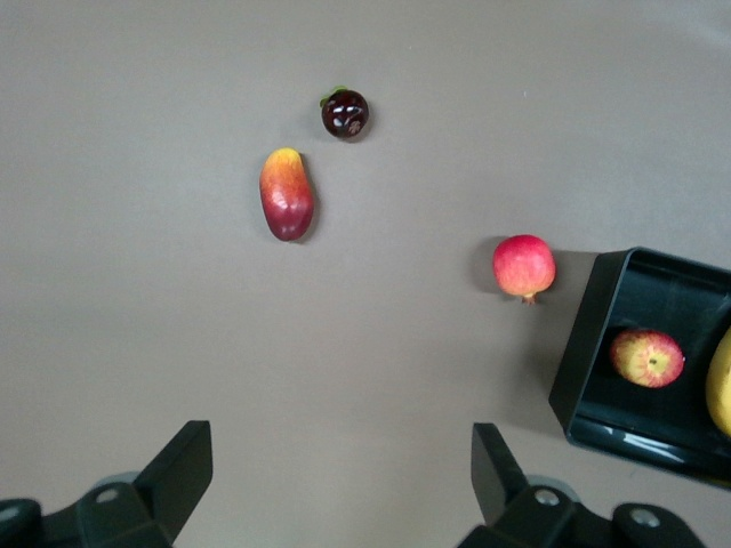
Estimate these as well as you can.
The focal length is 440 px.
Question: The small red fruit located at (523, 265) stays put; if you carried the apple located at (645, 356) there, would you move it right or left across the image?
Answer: left

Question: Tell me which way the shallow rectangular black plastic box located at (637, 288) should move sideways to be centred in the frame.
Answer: left

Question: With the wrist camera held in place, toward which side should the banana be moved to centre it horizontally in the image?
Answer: left

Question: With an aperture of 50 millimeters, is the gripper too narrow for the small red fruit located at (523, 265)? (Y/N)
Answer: Y

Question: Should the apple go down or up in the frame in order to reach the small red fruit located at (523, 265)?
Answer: up

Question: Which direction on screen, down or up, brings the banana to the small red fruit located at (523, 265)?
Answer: up

